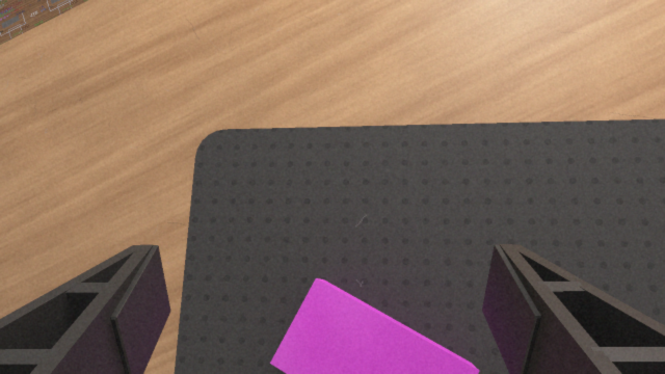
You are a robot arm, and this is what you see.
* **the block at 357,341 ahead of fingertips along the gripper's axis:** 52mm
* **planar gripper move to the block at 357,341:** 11mm to the right; 69mm down
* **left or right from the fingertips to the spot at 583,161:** right
